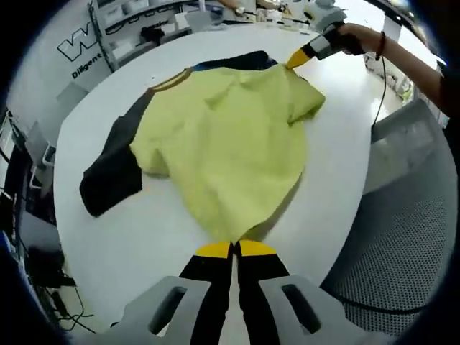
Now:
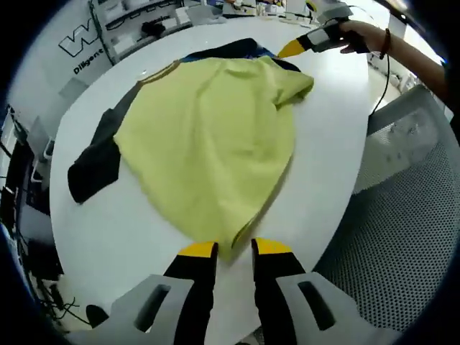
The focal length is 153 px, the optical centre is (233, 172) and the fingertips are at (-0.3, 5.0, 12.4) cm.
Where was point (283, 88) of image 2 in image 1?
[296, 104]
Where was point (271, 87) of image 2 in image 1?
[283, 101]
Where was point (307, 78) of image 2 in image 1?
[318, 95]
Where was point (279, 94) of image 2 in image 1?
[291, 110]
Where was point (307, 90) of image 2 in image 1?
[318, 107]
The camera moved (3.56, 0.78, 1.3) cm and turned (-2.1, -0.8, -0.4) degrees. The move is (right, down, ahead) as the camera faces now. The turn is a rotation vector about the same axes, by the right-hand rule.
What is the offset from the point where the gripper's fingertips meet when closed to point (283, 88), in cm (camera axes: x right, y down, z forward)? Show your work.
Match in image 1: (296, 104)
Lens distortion: too large to triangulate
Depth ~ 21.9 cm
Right of the camera ~ 8.5 cm
Down from the camera ~ -14.1 cm
Offset = (right, down, depth) - fingertips = (8.5, -14.1, 21.9) - (-0.3, 5.0, 12.4) = (8.8, -19.1, 9.5) cm
Between the fingers? no
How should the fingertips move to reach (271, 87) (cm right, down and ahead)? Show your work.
Match in image 1: (283, 101)
Lens distortion: too large to triangulate
Depth ~ 22.0 cm
Right of the camera ~ 6.3 cm
Down from the camera ~ -14.1 cm
Offset = (right, down, depth) - fingertips = (6.3, -14.1, 22.0) - (-0.3, 5.0, 12.4) = (6.6, -19.1, 9.6) cm
Between the fingers? no
